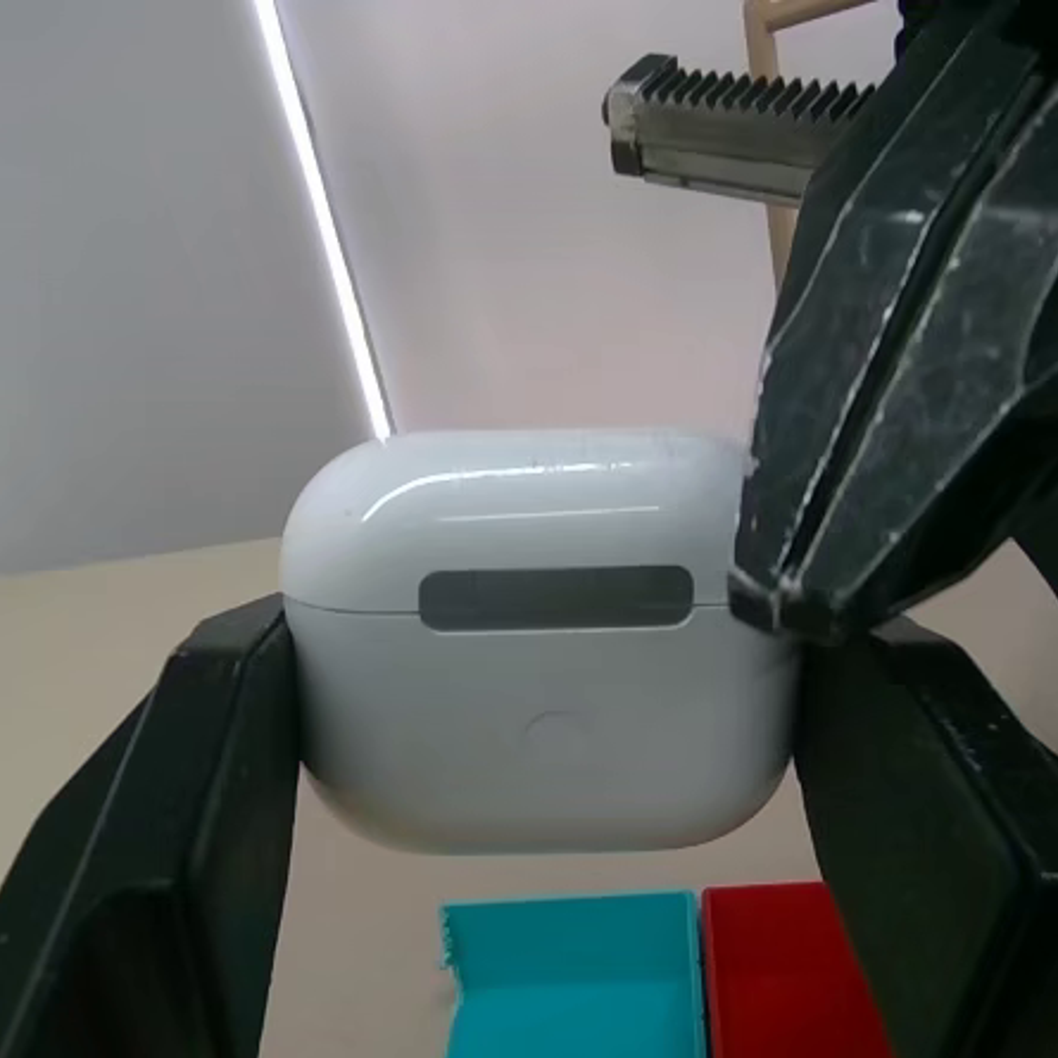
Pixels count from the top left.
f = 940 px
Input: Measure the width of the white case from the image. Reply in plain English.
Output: Width-wise, the white case comes in at 4.2 cm.
